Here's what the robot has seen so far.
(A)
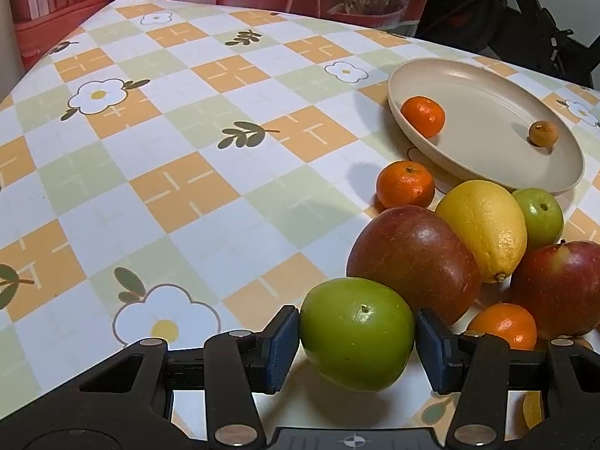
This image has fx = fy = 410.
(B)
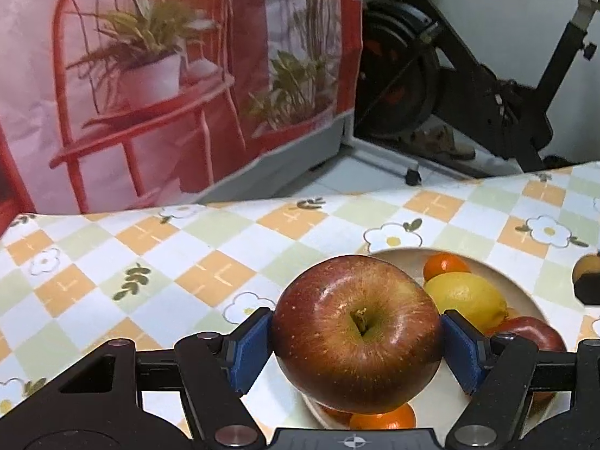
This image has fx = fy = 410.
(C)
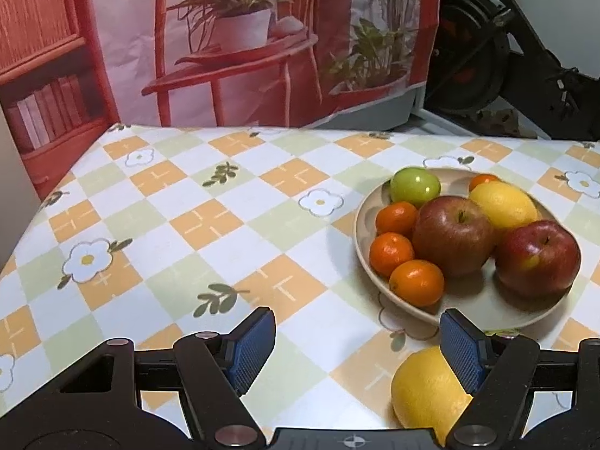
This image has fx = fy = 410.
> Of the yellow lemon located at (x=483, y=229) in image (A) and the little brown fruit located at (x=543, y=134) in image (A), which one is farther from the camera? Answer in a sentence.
When the little brown fruit located at (x=543, y=134) in image (A) and the yellow lemon located at (x=483, y=229) in image (A) are compared by camera distance, the farther is the little brown fruit.
